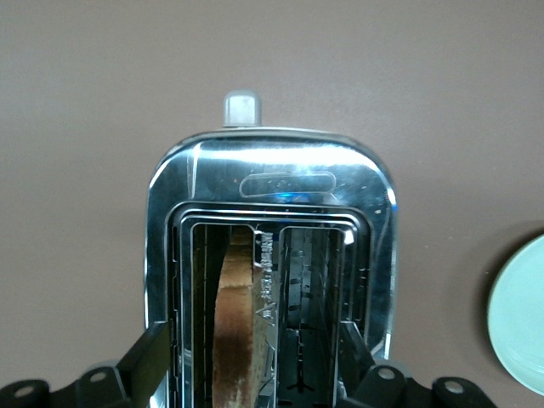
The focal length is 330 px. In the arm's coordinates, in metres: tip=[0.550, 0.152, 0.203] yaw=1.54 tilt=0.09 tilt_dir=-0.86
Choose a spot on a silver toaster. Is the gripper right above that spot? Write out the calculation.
Silver toaster: pixel (312, 195)
Going straight down, the gripper lands at: (254, 332)
Gap right in the picture ≈ 0.030 m
Gap up in the picture ≈ 0.065 m
Picture right, in the arm's axes = (cos(yaw), sin(yaw)) = (cos(1.54), sin(1.54)) = (0.031, 1.000)
Picture up, in the arm's axes = (-sin(yaw), cos(yaw)) = (-1.000, 0.031)
Move = gap right · picture right + gap up · picture up = 0.030 · (0.031, 1.000) + 0.065 · (-1.000, 0.031) = (-0.064, 0.032) m
New position = tip + move = (0.550, 0.152) + (-0.064, 0.032) = (0.486, 0.184) m
Length of the move = √((-0.064)² + 0.032²) = 0.072 m
Lined up (within 0.02 m)? 0.072 ≥ 0.02, so no
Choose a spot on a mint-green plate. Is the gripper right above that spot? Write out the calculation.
Mint-green plate: pixel (516, 301)
Going straight down, the gripper lands at: (254, 332)
Gap right in the picture ≈ 0.264 m
Gap up in the picture ≈ -0.075 m (measured in the arm's xy plane; from this camera angle, the point appears above the landing spot)
Picture right, in the arm's axes = (cos(yaw), sin(yaw)) = (cos(1.54), sin(1.54)) = (0.031, 1.000)
Picture up, in the arm's axes = (-sin(yaw), cos(yaw)) = (-1.000, 0.031)
Move = gap right · picture right + gap up · picture up = 0.264 · (0.031, 1.000) + (-0.075) · (-1.000, 0.031) = (0.083, 0.262) m
New position = tip + move = (0.550, 0.152) + (0.083, 0.262) = (0.633, 0.414) m
Length of the move = √(0.083² + 0.262²) = 0.275 m
Lined up (within 0.02 m)? 0.275 ≥ 0.02, so no
